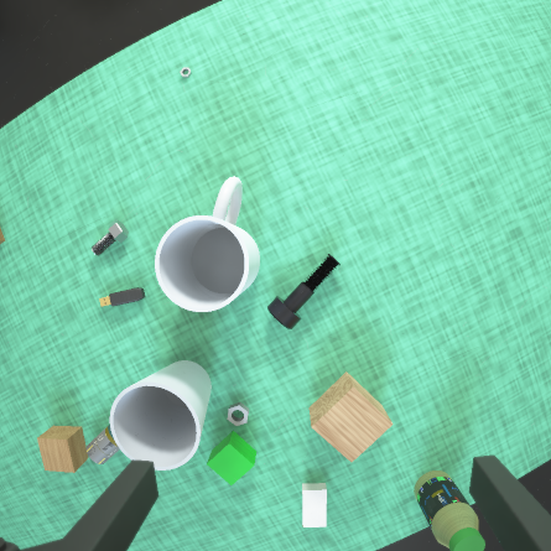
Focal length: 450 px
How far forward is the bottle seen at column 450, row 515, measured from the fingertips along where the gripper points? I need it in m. 0.222m.
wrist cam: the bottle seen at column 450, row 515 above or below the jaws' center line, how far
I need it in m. Down 0.171m.
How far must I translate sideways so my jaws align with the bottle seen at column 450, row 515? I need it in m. Right 0.126m.
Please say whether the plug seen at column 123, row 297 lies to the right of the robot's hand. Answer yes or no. No.
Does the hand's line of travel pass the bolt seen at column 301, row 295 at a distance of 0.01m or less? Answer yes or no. No.
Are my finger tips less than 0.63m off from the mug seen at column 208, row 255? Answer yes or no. Yes.
